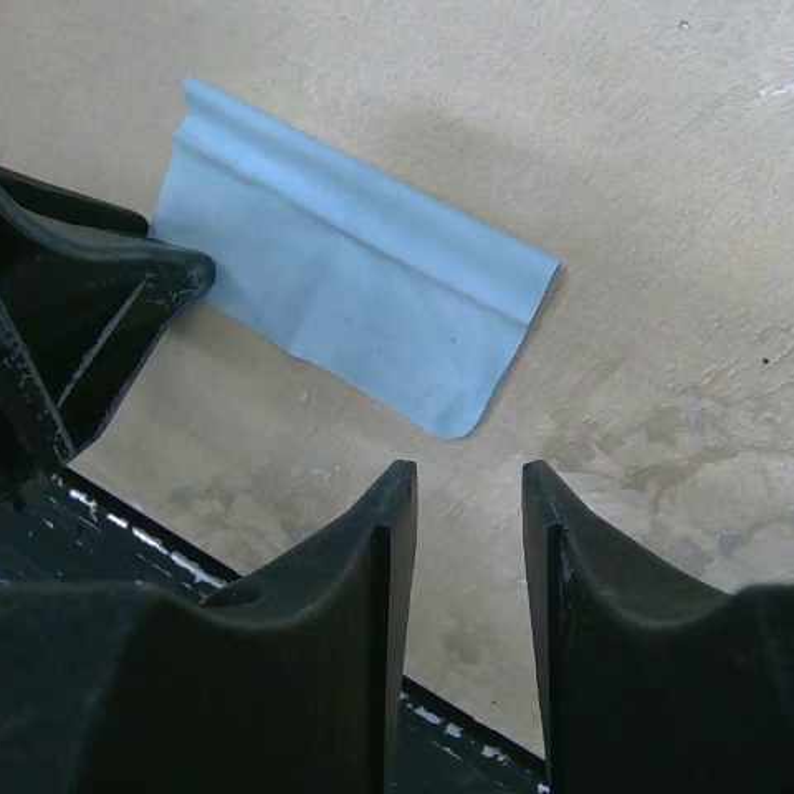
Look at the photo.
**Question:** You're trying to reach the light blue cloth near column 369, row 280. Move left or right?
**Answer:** left

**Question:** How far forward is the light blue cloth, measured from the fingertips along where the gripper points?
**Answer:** 8.1 centimeters

